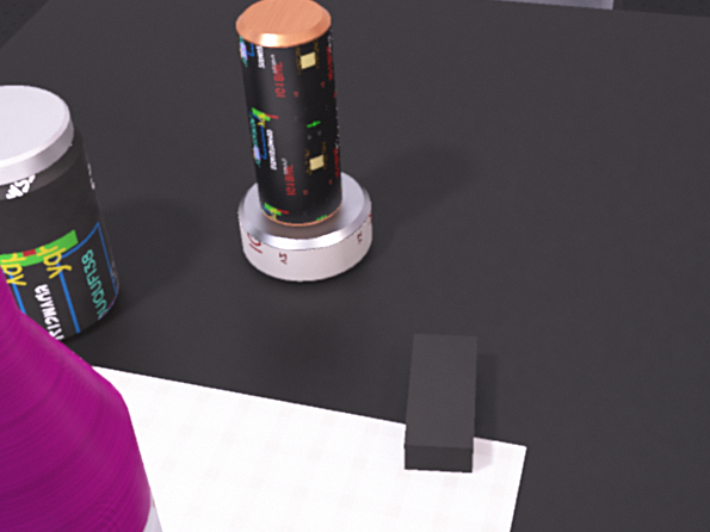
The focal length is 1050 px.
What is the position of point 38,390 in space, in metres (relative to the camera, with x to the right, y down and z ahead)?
(-0.091, 0.036, 0.307)

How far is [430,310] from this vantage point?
646 millimetres

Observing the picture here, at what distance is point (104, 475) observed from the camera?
1.065 feet

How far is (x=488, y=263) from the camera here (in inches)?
26.64

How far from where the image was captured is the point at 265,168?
63.2cm

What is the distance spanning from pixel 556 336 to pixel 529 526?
0.135 meters

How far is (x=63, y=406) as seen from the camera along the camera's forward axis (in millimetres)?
314

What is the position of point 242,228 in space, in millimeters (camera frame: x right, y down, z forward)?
(-71, -24, 668)

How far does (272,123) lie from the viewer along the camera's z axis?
0.604 meters

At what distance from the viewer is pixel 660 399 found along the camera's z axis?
0.585 meters

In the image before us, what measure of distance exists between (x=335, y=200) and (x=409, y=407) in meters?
0.156

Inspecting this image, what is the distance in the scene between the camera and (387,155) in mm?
770

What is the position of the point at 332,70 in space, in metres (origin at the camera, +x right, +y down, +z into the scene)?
(-0.013, -0.112, 0.602)

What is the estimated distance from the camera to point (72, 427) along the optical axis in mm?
316

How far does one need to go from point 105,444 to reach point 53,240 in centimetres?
28.9

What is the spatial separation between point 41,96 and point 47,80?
28.6 cm

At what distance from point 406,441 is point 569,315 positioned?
0.504ft
